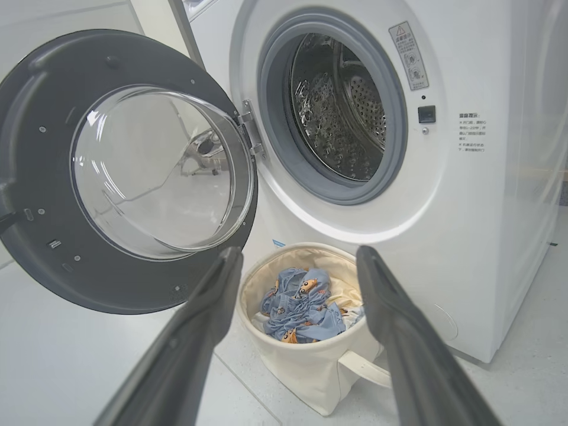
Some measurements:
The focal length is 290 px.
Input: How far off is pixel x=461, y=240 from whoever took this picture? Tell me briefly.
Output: Depth: 39.8cm.
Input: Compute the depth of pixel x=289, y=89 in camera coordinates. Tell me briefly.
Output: It's 61.0cm away.
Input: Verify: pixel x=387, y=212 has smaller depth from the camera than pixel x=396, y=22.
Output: no
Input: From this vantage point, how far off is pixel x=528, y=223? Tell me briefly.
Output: About 43.4cm.
